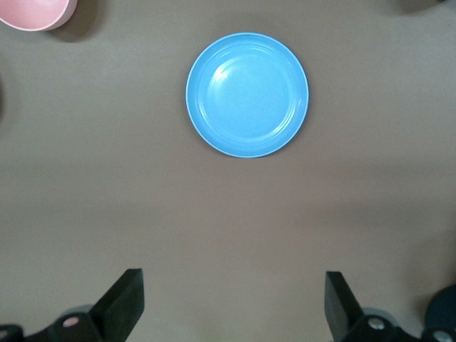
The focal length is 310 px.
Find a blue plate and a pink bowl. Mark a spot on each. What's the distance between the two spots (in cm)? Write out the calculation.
Blue plate: pixel (247, 90), depth ≈ 51.2 cm
Pink bowl: pixel (37, 1), depth ≈ 48.4 cm
Gap in the image plane ≈ 35.8 cm
Depth gap = 51.2 - 48.4 = 2.8 cm
Distance = sqrt(gap in the image plane^2 + depth gap^2) = sqrt(35.8^2 + 2.8^2) = 35.9 cm
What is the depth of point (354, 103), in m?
0.521
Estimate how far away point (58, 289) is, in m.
0.608
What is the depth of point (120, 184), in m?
0.558
